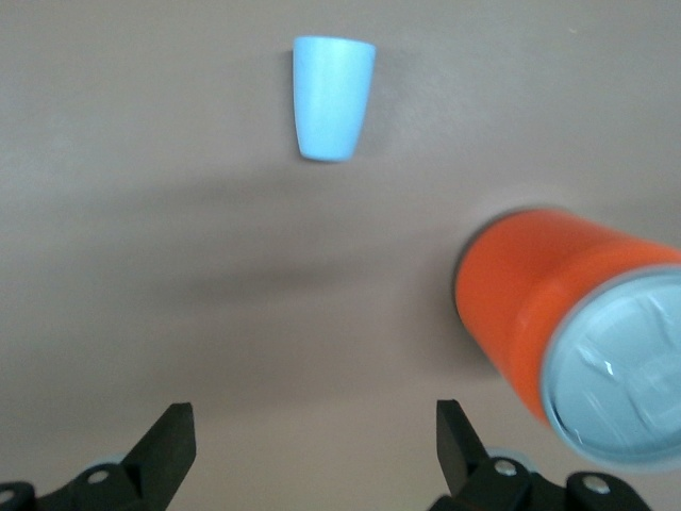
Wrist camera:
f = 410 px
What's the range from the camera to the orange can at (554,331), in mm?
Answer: Approximately 303 millimeters
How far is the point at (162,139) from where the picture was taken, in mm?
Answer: Approximately 442 millimeters
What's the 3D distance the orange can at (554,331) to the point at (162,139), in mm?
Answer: Approximately 420 millimeters
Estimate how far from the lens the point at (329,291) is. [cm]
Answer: Approximately 49.4 centimeters
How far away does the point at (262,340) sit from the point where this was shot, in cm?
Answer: Approximately 51.0 centimeters
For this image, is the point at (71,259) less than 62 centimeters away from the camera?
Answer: Yes
